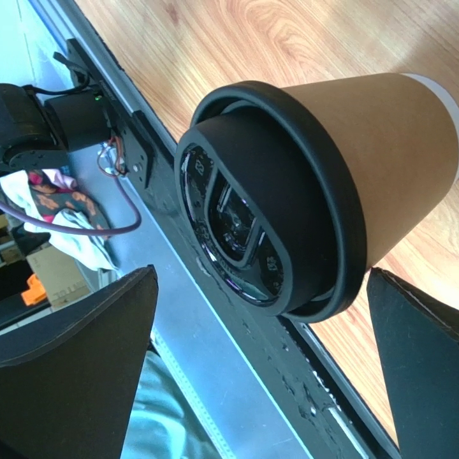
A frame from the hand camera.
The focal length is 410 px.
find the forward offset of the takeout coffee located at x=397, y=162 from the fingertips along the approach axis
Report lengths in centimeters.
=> The takeout coffee located at x=397, y=162: 2.1 cm.
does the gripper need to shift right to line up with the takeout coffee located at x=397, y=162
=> Yes
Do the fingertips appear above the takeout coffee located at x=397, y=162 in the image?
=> No.
